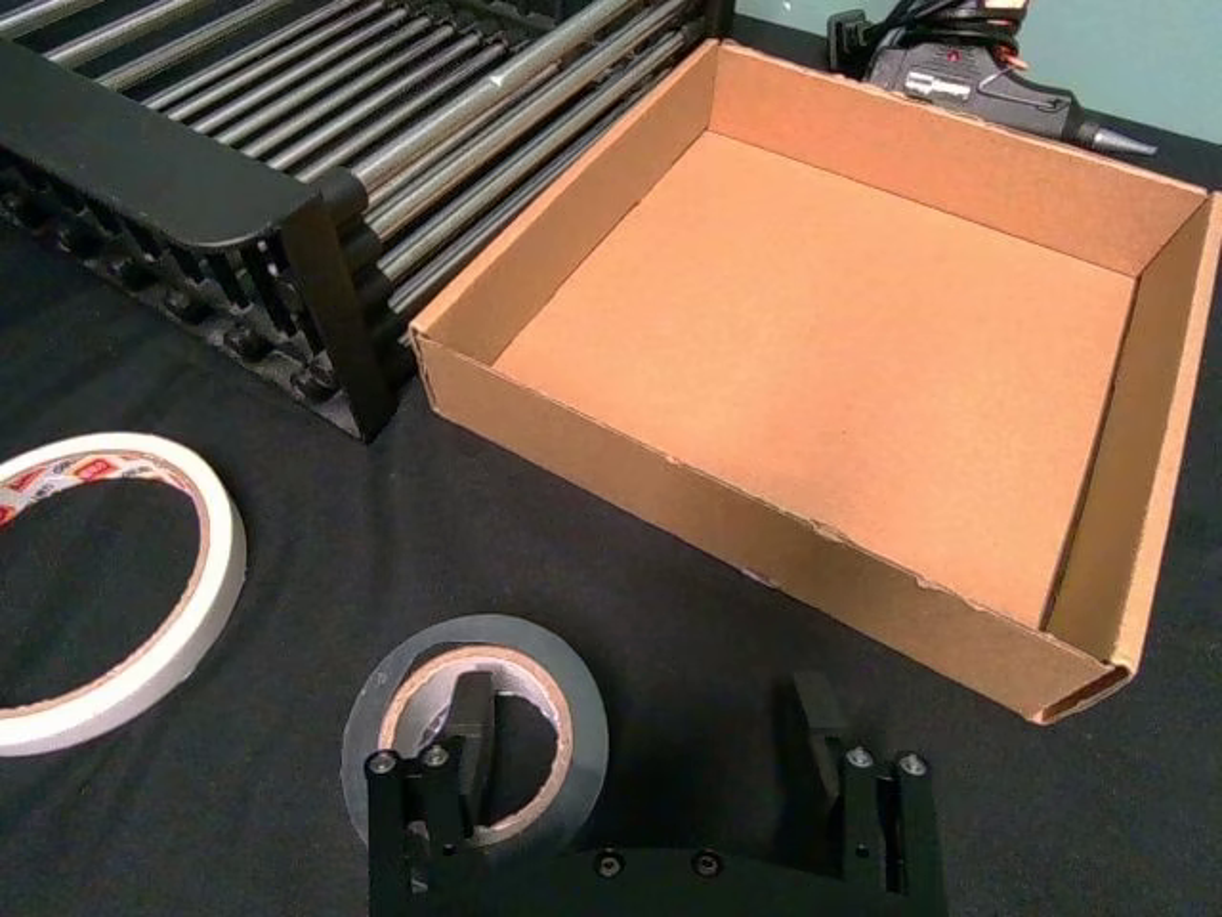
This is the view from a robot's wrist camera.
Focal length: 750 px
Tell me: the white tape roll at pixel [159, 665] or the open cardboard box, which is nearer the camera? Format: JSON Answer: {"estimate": "white tape roll"}
